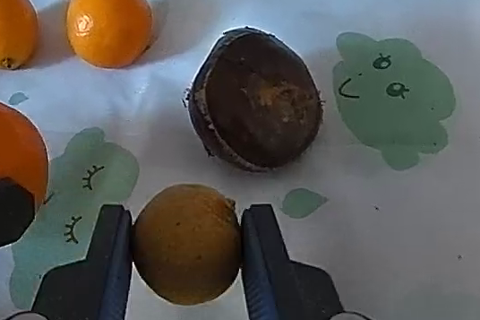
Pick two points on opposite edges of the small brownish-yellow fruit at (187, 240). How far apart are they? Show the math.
Real size ≈ 2.7 cm
Opposite edges: (187, 184), (187, 306)
Size in pixels = 306 - 184 = 122 px
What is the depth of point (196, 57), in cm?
22.4
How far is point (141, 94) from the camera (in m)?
0.212
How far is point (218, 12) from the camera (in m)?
0.244
